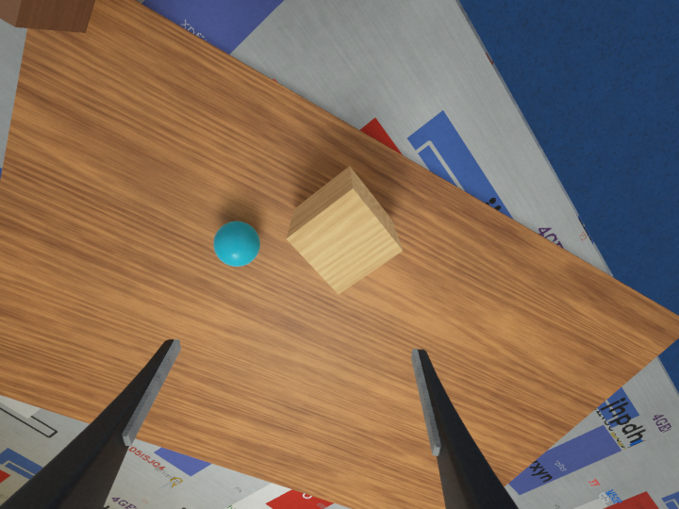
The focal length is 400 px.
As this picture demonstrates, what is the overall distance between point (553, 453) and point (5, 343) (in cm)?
45.8

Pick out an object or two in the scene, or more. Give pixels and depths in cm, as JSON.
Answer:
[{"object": "cube", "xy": [343, 231], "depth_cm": 20.6}, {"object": "ball", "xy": [237, 243], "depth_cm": 22.8}]

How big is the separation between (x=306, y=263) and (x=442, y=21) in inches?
6.24

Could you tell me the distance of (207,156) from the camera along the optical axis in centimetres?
23.1

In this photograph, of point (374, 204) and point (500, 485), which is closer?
point (500, 485)

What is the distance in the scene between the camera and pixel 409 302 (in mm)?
279

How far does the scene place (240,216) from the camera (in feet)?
0.81

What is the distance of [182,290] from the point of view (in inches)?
10.71

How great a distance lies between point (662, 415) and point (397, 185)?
0.31 meters

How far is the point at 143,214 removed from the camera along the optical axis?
0.809ft

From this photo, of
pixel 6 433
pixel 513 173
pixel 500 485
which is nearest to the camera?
pixel 500 485

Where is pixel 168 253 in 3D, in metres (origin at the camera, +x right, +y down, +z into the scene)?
(-0.112, -0.001, 0.259)

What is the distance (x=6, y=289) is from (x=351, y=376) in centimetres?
25.0

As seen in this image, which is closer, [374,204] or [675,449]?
[374,204]

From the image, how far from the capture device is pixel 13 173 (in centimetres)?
23.4

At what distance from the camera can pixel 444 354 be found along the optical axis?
301mm

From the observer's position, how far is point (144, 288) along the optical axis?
27.1 cm

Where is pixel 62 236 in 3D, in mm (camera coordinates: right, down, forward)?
(-176, -12, 252)
